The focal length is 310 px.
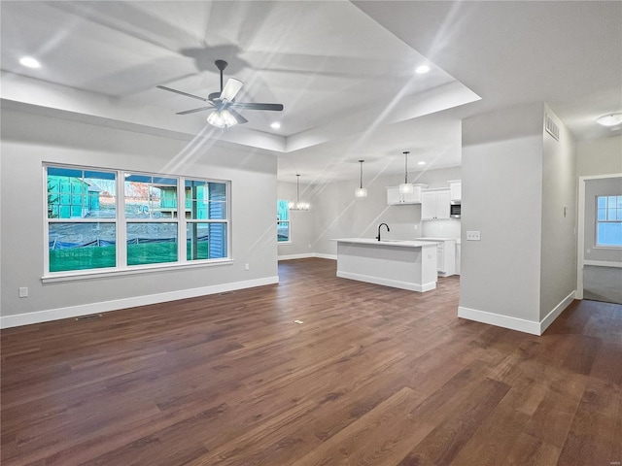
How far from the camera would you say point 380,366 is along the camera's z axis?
2768mm

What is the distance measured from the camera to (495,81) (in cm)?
298

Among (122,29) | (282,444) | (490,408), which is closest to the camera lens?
(282,444)

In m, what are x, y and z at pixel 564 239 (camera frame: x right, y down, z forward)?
(3.69, 0.09, 4.48)

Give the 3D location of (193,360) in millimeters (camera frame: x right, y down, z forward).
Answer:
(-1107, 1208, 2908)

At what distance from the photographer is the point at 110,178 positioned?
4.61 meters

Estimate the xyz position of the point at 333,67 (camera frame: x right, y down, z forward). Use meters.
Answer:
(0.24, -1.74, 3.24)

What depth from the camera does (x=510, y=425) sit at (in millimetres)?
1976

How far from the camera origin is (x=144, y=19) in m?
2.54

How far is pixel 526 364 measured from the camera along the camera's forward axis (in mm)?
2814

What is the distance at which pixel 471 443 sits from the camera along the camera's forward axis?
71.7 inches

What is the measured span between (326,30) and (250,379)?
3006 mm

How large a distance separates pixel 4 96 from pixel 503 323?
6343 mm

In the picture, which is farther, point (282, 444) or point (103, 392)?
point (103, 392)

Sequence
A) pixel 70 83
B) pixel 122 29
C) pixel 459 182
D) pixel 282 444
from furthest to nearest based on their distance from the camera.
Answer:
pixel 459 182, pixel 70 83, pixel 122 29, pixel 282 444

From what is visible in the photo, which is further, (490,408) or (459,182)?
(459,182)

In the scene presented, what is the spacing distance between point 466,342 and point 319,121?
3.82 meters

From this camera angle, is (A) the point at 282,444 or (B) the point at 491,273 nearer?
(A) the point at 282,444

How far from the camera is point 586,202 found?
9.04 m

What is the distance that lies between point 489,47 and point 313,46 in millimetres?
1467

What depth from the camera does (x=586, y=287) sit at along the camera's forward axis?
6.07 m

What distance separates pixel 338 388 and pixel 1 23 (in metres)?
4.10

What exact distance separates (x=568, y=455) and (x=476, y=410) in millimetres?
505
